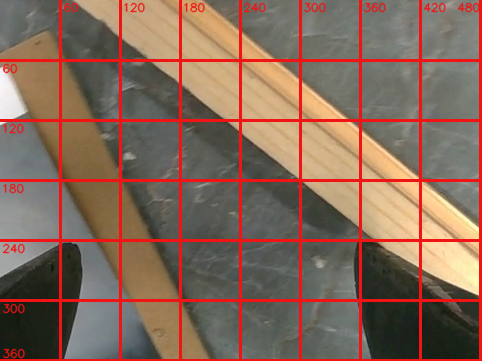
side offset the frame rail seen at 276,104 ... right by 1.9 cm
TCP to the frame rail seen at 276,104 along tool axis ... 3.4 cm
